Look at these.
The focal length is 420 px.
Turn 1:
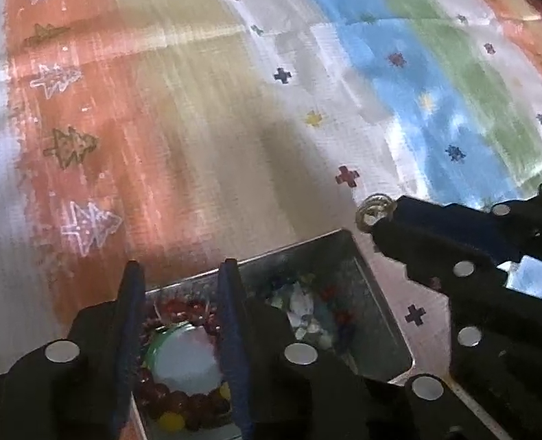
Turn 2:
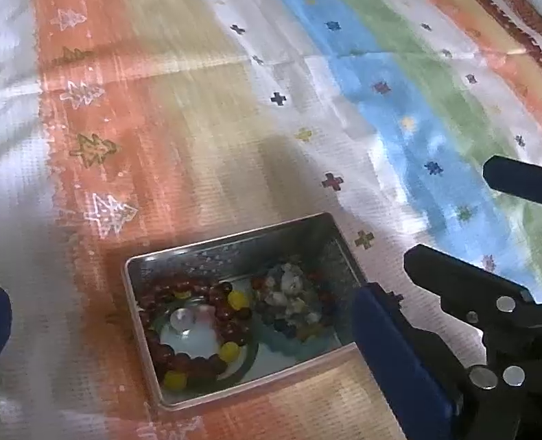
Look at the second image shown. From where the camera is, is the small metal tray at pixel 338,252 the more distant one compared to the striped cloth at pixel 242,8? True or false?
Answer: False
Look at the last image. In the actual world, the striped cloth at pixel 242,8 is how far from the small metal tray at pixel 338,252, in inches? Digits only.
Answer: 14.0
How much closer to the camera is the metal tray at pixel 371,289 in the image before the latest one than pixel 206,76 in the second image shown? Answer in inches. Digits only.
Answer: 7.0
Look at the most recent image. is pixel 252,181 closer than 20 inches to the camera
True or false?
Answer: True
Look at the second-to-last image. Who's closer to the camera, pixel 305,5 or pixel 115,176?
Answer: pixel 115,176
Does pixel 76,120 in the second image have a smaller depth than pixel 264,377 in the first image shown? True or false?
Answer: False
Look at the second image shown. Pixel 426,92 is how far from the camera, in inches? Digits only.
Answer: 19.2
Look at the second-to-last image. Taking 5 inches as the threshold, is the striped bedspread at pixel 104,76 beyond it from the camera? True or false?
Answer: True
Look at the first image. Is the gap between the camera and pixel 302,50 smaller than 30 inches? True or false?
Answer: True
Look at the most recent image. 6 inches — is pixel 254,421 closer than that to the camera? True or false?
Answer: False
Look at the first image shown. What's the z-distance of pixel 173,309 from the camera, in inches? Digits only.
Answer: 9.1
